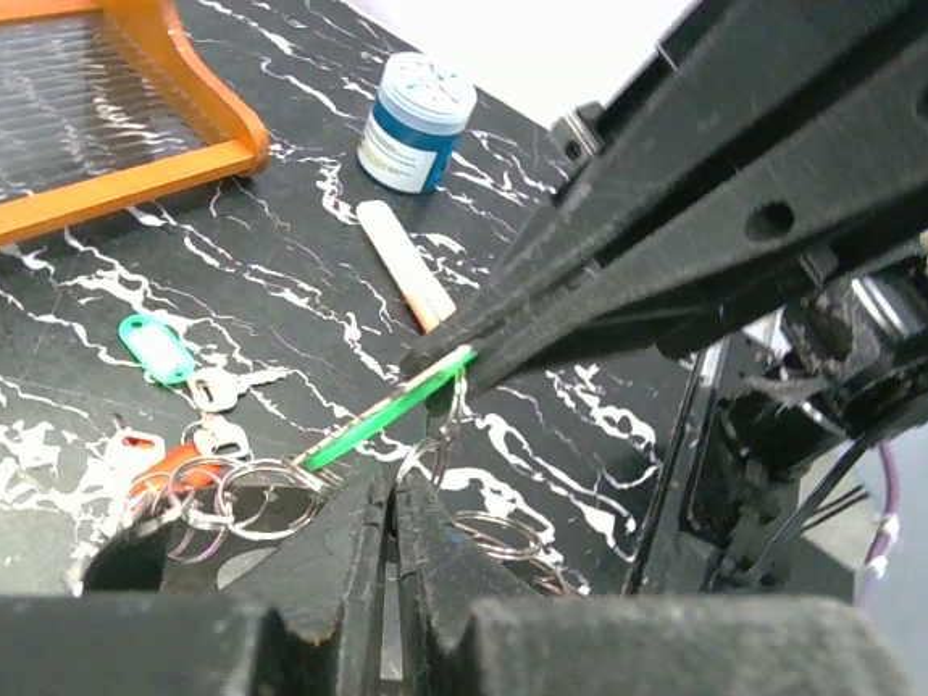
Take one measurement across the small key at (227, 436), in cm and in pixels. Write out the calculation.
Physical size ≈ 2.4 cm
Endpoints: (194, 433), (246, 438)
Apparent size = √((246 − 194)² + (438 − 433)²) = 52 px
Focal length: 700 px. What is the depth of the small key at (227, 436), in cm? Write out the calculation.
Depth = focal length × physical size ÷ apparent size = 700 × 2.4 ÷ 52 = 32.3 cm
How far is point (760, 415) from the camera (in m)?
0.422
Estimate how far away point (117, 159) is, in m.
0.405
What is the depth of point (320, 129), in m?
0.510
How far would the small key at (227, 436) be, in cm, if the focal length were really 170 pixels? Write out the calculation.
Depth = focal length × physical size ÷ apparent size = 170 × 2.4 ÷ 52 = 7.8 cm
